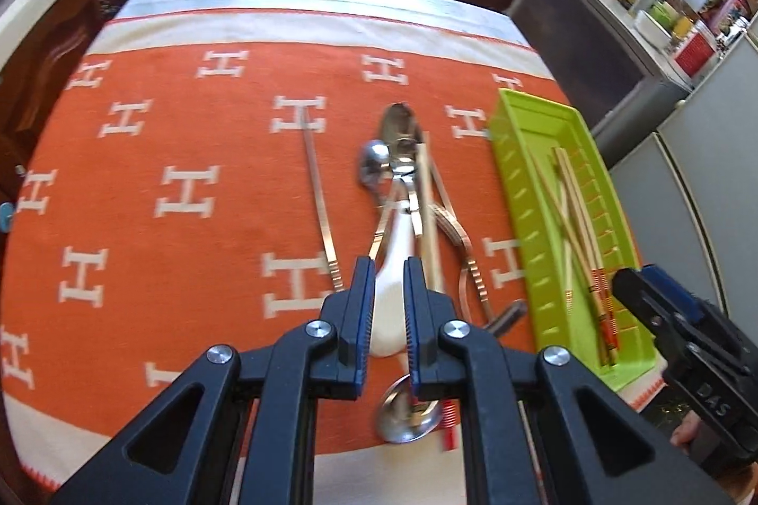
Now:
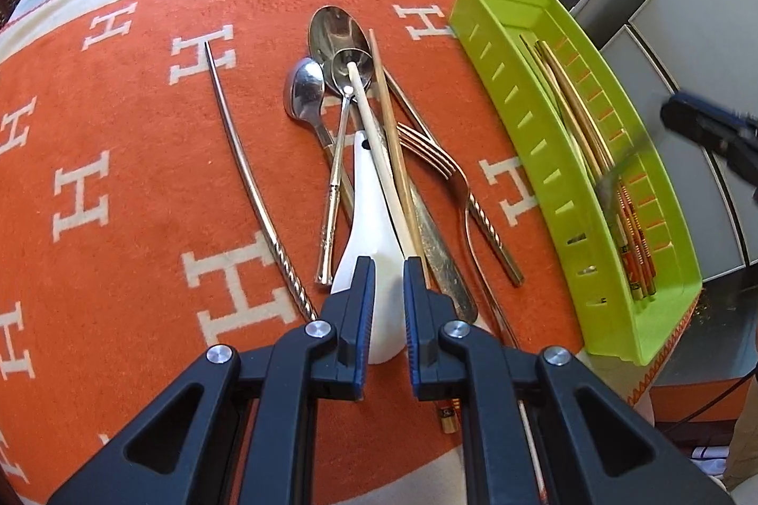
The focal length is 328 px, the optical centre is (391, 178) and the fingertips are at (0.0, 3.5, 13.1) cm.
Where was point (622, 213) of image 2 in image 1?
[595, 296]
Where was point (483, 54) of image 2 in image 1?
[507, 158]
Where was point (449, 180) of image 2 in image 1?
[458, 248]
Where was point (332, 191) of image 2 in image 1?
[376, 237]
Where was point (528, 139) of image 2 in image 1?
[525, 228]
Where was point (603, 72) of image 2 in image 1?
[603, 180]
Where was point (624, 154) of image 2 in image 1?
[607, 249]
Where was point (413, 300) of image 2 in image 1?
[413, 299]
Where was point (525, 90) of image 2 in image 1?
[529, 191]
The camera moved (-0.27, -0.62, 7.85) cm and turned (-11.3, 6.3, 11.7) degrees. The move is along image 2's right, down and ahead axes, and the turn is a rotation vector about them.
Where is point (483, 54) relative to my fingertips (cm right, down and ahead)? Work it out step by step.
Match in image 1: (507, 158)
Lens distortion: too large to triangulate
Estimated depth ≈ 22.5 cm
Right of the camera ≈ 6.9 cm
Down from the camera ≈ -9.2 cm
From the fingertips = (right, down, depth) − fingertips = (6.9, -9.2, 22.5) − (0.0, 3.5, 13.1) = (6.9, -12.7, 9.4) cm
Between the fingers? no
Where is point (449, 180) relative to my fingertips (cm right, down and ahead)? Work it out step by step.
Match in image 1: (458, 248)
Lens distortion: too large to triangulate
Estimated depth ≈ 18.5 cm
Right of the camera = (x − centre x) × depth ÷ focal length = (449 − 391) × 18.5 ÷ 328 = 3.3 cm
Down from the camera = (y − centre y) × depth ÷ focal length = (180 − 178) × 18.5 ÷ 328 = 0.1 cm
From the fingertips = (right, down, depth) − fingertips = (3.3, 0.1, 18.5) − (0.0, 3.5, 13.1) = (3.3, -3.4, 5.4) cm
Between the fingers? no
